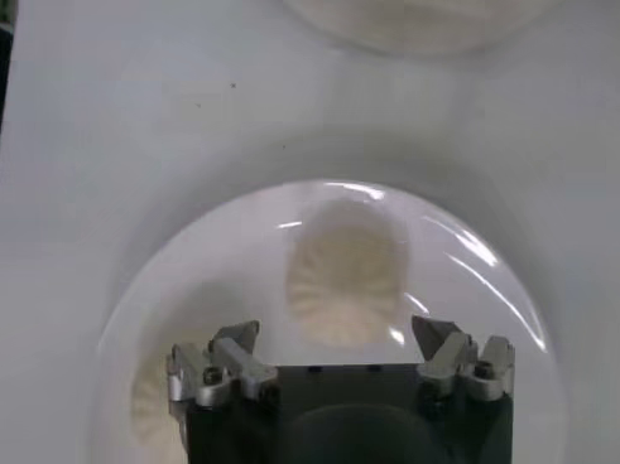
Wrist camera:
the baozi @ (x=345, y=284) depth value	28.5 cm
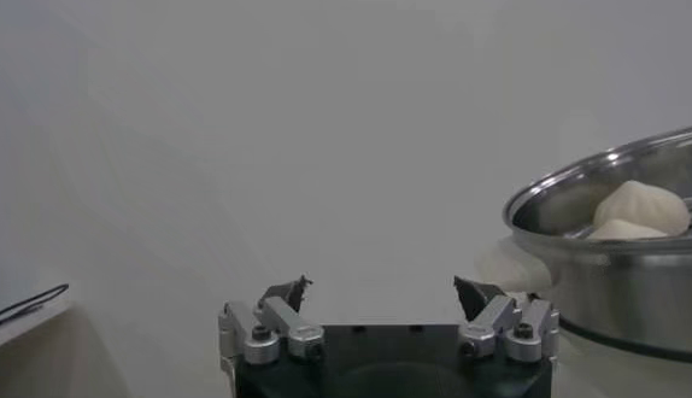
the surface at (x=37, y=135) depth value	59.0 cm
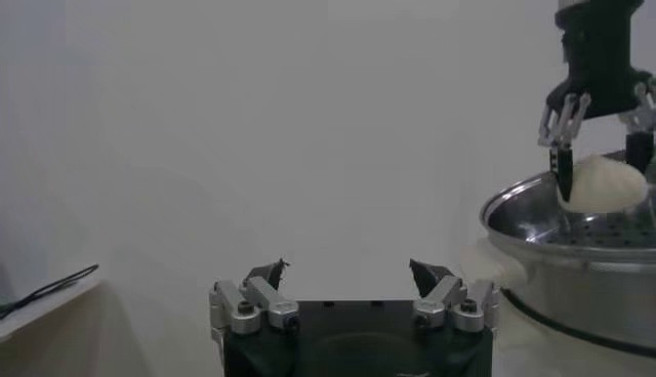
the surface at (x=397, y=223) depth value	58.8 cm
